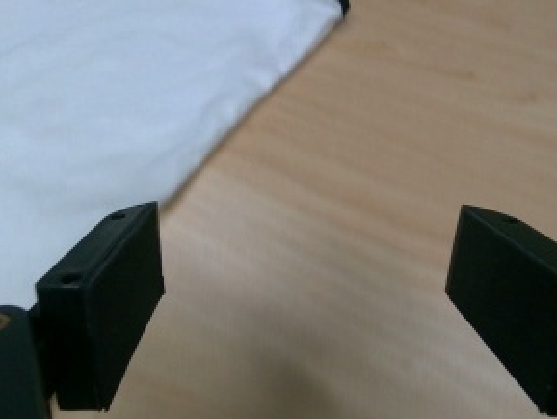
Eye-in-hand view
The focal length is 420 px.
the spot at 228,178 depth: 17.9 centimetres
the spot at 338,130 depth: 20.0 centimetres
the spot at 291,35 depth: 23.7 centimetres
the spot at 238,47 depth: 22.7 centimetres
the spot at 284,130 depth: 19.7 centimetres
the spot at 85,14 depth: 23.1 centimetres
